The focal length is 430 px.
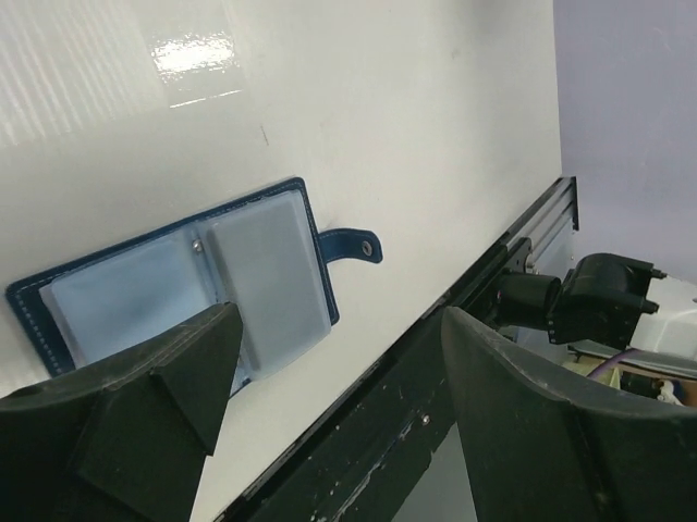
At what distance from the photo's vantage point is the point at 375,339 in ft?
1.111

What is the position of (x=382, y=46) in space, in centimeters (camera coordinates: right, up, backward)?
(2.2, 16.1, -31.1)

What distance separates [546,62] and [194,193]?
1.719ft

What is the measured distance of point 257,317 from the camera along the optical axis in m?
0.235

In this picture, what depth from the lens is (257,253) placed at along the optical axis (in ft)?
0.758

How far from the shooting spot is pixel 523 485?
78mm

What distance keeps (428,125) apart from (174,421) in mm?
327

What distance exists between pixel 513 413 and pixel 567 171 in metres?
0.689

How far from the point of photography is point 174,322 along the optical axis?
8.07 inches

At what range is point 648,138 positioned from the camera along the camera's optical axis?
1.926 feet

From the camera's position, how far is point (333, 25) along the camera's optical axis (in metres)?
0.273

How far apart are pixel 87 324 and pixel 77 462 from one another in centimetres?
13.3

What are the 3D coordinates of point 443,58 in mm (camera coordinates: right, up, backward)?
(80, 182, -372)

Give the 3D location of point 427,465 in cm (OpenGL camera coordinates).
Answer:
(7.3, -19.7, -41.5)

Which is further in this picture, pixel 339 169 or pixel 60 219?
pixel 339 169

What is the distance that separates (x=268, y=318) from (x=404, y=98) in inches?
8.18

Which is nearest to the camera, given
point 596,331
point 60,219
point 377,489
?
point 60,219

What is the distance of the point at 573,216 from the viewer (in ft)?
2.277

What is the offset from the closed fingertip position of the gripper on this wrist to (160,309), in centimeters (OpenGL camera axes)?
(-8.6, -0.5, -5.0)

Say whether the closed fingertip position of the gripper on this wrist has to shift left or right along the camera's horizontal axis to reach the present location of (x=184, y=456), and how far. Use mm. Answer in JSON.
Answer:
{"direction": "left", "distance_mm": 36}

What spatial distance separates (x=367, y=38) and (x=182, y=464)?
0.291 m

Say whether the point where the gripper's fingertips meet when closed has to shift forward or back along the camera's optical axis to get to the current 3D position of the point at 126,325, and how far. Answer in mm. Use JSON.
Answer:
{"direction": "forward", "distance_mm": 39}

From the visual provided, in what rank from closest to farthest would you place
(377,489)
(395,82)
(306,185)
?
(306,185) < (395,82) < (377,489)

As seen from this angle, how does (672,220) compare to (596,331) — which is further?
(672,220)

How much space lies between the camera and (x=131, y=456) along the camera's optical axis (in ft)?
0.257

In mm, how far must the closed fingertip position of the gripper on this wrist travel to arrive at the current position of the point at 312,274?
112

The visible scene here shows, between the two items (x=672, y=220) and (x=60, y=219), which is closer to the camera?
(x=60, y=219)
